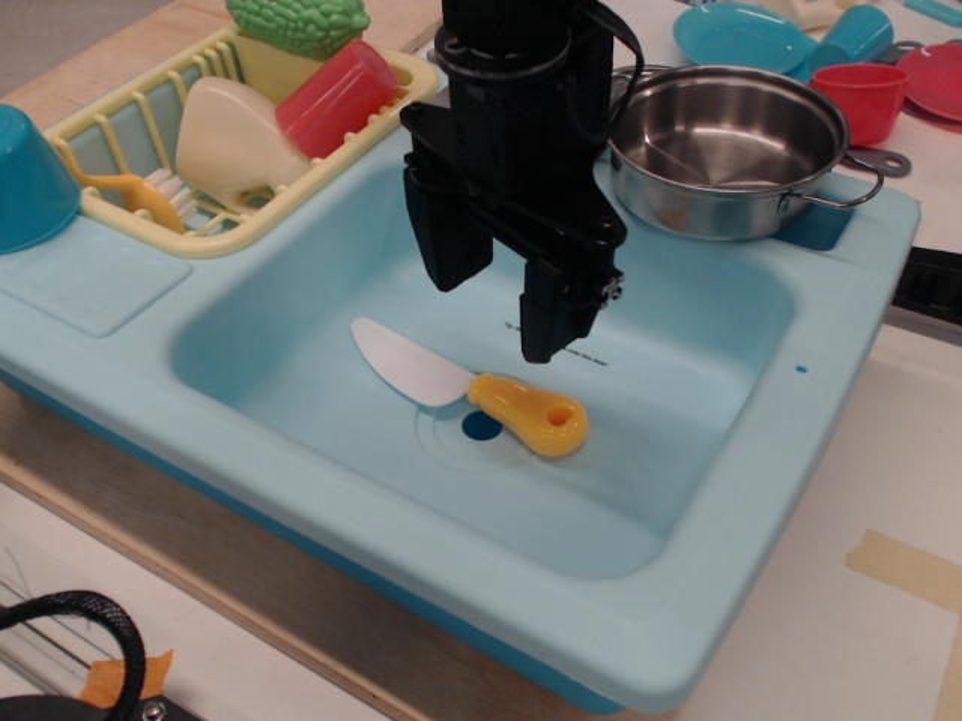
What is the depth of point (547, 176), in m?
0.294
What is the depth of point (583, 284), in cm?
28.9
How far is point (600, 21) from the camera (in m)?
0.278
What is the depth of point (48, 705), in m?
0.266
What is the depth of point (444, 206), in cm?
32.9
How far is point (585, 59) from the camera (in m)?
0.274
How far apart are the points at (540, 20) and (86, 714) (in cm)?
23.6
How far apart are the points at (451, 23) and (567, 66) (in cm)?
3.7
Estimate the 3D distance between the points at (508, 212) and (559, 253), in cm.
3.1
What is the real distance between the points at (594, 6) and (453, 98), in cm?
5.1
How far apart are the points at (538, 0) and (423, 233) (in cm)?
11.0
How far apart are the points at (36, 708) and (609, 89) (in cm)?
25.4
